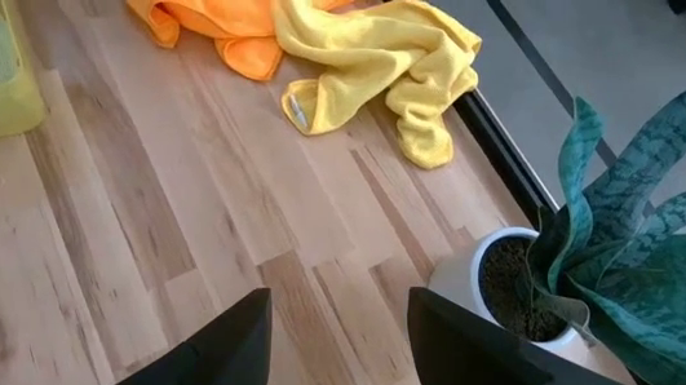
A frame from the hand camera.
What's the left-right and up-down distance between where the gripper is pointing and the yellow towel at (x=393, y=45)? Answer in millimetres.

78 millimetres right, 85 millimetres up

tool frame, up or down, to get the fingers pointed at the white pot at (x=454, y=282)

down

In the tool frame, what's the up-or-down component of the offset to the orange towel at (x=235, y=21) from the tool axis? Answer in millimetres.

108 millimetres up

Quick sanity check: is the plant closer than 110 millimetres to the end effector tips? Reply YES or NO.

NO

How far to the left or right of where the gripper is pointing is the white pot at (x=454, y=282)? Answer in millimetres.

111 millimetres right

